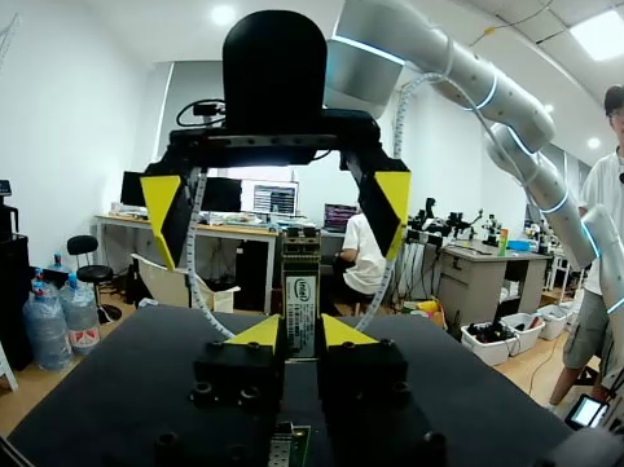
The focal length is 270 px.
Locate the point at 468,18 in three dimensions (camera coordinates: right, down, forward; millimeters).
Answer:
(1259, -1636, 1361)

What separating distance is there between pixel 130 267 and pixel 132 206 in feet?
2.082

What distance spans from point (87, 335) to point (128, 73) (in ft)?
8.752

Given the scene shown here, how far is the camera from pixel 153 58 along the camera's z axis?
2.356 m

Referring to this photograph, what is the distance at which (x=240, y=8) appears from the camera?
1.642 metres

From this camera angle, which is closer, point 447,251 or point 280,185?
point 447,251

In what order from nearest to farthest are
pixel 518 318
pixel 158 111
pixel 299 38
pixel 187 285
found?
pixel 299 38 → pixel 187 285 → pixel 518 318 → pixel 158 111

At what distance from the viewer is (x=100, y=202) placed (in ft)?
6.876

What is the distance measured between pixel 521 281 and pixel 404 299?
1.126m

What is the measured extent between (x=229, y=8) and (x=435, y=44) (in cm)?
229.7

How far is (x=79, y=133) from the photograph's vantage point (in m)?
1.596

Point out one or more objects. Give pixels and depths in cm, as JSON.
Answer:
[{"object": "optical module", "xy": [300, 298], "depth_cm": 11.3}]

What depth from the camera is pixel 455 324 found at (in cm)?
171.9

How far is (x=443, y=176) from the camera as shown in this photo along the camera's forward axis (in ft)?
9.934

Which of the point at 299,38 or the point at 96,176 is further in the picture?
the point at 96,176

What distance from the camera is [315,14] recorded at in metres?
1.745

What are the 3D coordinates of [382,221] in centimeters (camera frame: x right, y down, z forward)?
(3.2, -0.5, 12.1)

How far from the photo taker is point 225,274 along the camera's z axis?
2.844 metres
